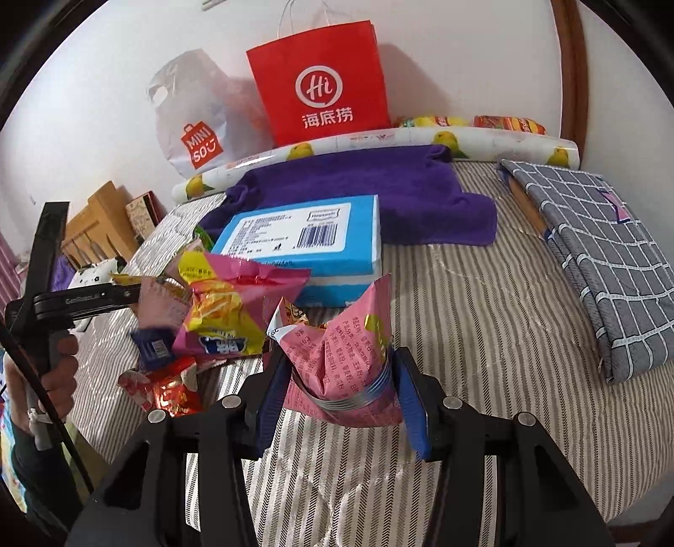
lens-to-point (470, 267) distance: 227 millimeters
point (511, 219) observed depth: 264 millimeters
point (498, 197) distance from lens: 302 millimeters
camera depth of point (190, 447): 61 millimeters
point (220, 121) distance from viewpoint: 387 millimeters
